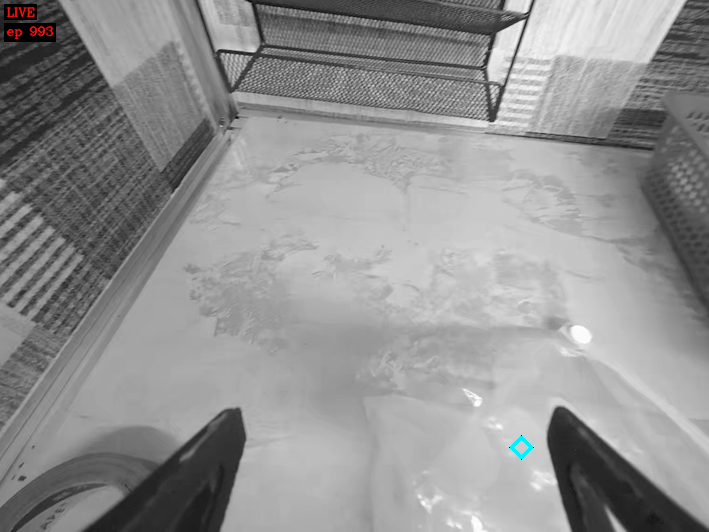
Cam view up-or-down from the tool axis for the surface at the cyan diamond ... down
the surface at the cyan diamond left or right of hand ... right
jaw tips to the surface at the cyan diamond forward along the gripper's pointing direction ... 8.7 centimetres
